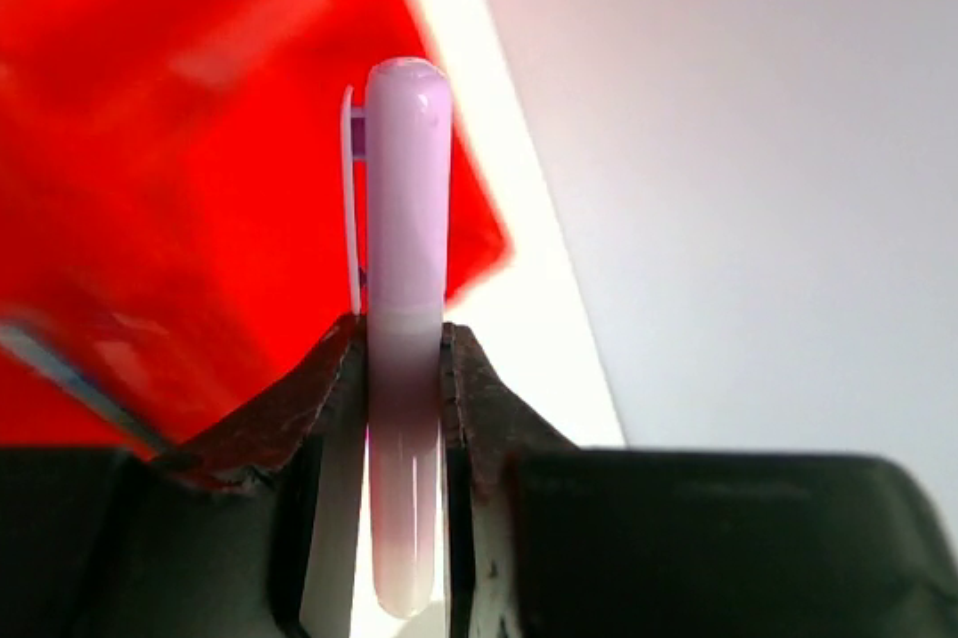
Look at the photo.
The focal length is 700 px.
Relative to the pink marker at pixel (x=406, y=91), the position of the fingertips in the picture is lower.
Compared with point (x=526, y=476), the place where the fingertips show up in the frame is higher.
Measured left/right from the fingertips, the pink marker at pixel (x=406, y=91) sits 0.2 centimeters to the right.
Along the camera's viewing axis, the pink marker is 10.8 centimeters out.
